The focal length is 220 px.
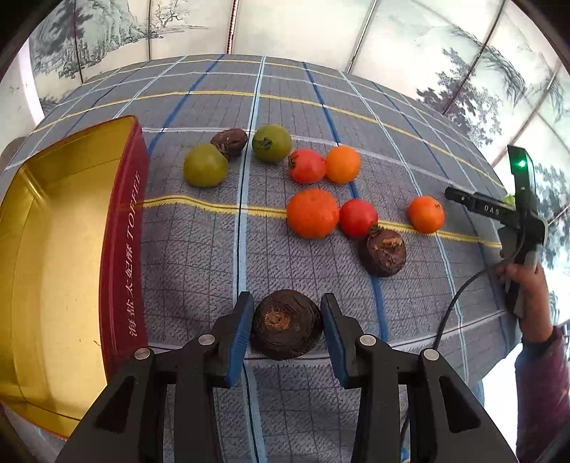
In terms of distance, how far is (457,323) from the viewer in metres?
0.153

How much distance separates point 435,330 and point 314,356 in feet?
0.377

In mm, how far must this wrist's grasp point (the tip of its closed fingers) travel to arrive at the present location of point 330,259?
48

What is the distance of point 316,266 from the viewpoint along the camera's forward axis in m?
0.153

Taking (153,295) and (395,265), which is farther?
(395,265)

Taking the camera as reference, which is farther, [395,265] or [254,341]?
[395,265]

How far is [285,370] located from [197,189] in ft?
0.487

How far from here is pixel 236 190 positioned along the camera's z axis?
173mm

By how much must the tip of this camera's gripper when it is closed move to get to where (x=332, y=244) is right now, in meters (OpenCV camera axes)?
(0.036, -0.032, 0.035)

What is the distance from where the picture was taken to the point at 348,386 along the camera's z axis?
61mm

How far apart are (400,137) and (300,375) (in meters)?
0.367

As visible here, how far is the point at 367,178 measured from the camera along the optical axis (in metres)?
0.217

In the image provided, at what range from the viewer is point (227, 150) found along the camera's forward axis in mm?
171

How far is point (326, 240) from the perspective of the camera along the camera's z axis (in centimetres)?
16.6

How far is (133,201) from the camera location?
12.6 cm

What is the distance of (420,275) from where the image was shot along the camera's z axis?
0.170 metres

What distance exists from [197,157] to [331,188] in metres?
0.120

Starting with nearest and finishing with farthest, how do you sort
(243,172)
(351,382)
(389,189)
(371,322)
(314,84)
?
(351,382) → (371,322) → (243,172) → (389,189) → (314,84)

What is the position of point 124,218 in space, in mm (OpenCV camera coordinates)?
(-99, -14, 108)

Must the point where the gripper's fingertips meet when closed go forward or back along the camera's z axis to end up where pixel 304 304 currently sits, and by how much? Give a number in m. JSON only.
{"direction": "back", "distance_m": 0.020}

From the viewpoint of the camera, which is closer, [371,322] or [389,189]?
[371,322]

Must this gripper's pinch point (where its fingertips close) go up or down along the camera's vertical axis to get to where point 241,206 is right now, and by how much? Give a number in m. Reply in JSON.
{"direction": "up", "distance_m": 0.062}

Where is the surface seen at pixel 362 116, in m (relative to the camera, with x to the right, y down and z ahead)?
(0.126, -0.206, 0.304)

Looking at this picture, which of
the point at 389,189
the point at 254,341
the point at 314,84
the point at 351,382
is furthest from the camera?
the point at 314,84

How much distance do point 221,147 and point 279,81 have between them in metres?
0.265

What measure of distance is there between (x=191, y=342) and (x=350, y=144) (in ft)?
0.862

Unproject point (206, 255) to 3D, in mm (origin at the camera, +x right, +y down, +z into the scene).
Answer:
(-53, 10, 140)
